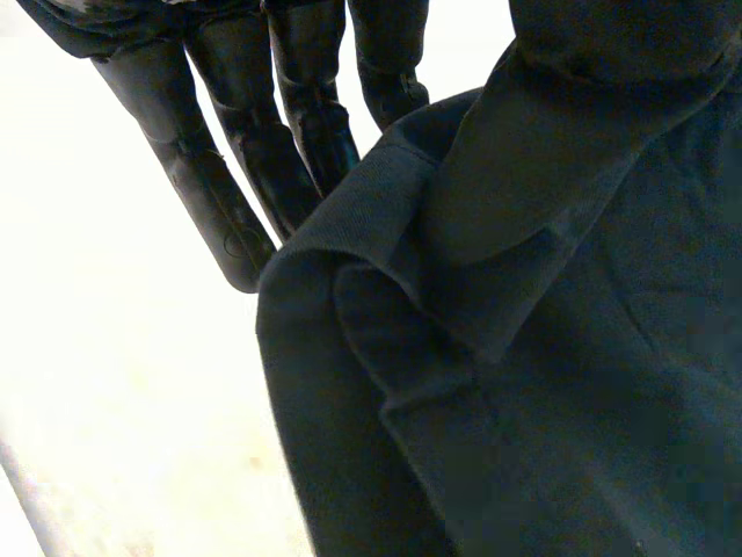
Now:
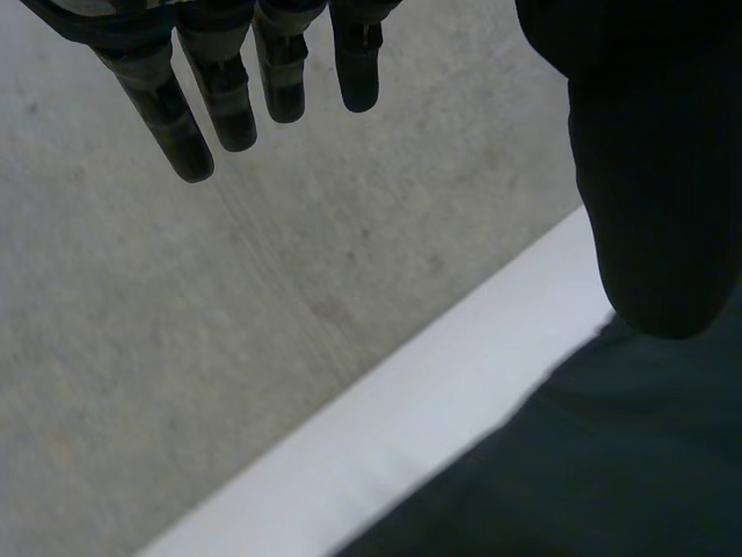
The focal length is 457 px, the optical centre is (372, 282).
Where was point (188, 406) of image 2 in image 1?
out of view
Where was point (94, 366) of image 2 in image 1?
out of view
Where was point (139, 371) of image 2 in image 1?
out of view
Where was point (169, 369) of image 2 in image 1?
out of view
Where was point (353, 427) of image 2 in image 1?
out of view
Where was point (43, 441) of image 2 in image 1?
out of view
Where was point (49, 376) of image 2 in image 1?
out of view
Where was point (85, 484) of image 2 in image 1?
out of view
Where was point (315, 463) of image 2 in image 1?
out of view
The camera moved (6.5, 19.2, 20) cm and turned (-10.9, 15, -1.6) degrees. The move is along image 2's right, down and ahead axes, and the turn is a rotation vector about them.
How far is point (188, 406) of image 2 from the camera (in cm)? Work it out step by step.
Same point in image 1: out of view, so can't triangulate
Depth ≈ 55.3 cm
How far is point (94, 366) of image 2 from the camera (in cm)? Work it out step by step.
Same point in image 1: out of view, so can't triangulate
Depth ≈ 51.8 cm
